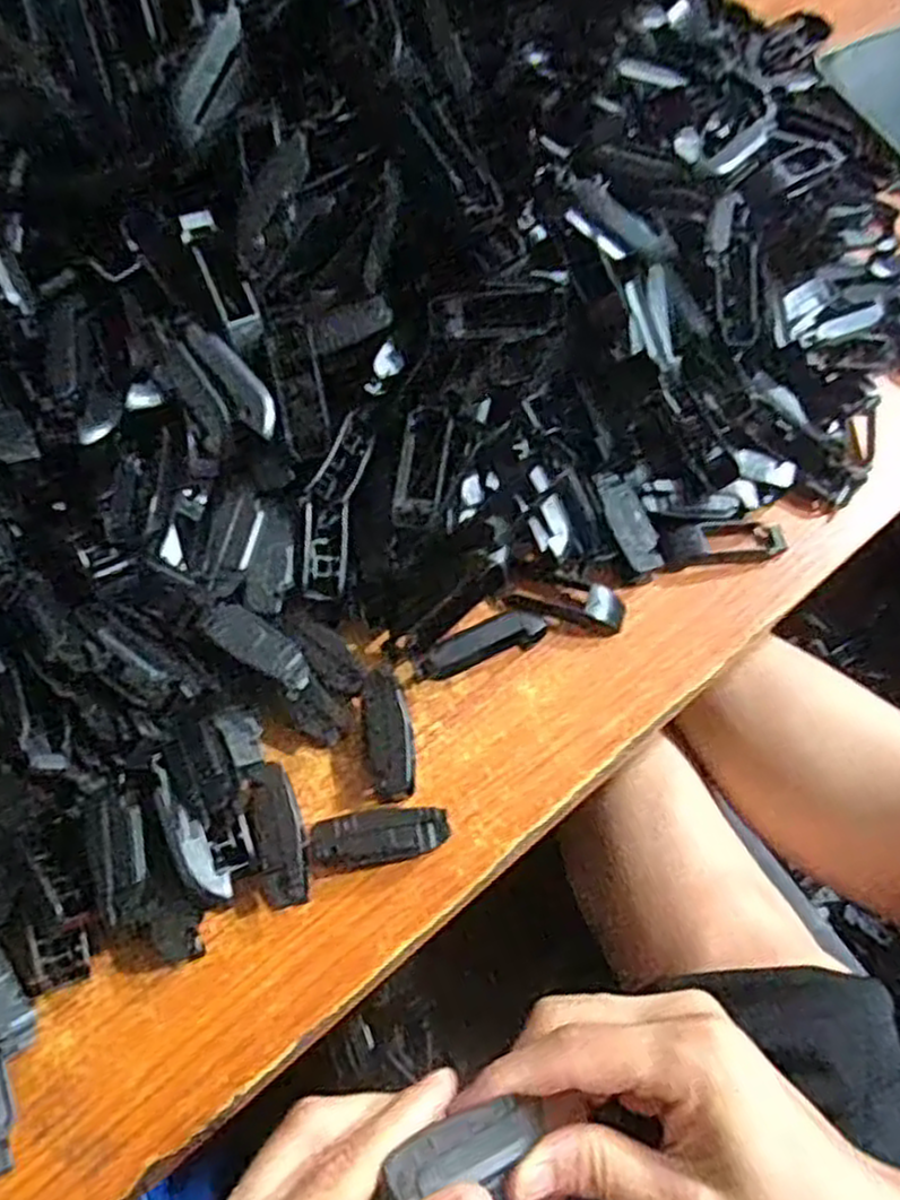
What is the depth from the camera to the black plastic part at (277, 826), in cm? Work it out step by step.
Opposite edges: (263, 764), (291, 906)
Physical size across the view: about 5.2 cm
Size in pixels = sqrt((291 - 263)^2 + (906 - 764)^2) = 145 px
Focal length: about 850 px
Distance = focal length * physical size / size in pixels = 850 * 5.2 / 145 = 30.5 cm
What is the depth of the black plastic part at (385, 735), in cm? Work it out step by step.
Opposite edges: (381, 668), (395, 803)
Physical size across the view: about 5.1 cm
Size in pixels = sqrt((395 - 381)^2 + (803 - 668)^2) = 136 px
Distance = focal length * physical size / size in pixels = 850 * 5.1 / 136 = 31.9 cm
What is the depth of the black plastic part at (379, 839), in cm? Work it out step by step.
Opposite edges: (306, 851), (448, 823)
Physical size across the view: about 5.2 cm
Size in pixels = sqrt((448 - 306)^2 + (851 - 823)^2) = 145 px
Distance = focal length * physical size / size in pixels = 850 * 5.2 / 145 = 30.5 cm
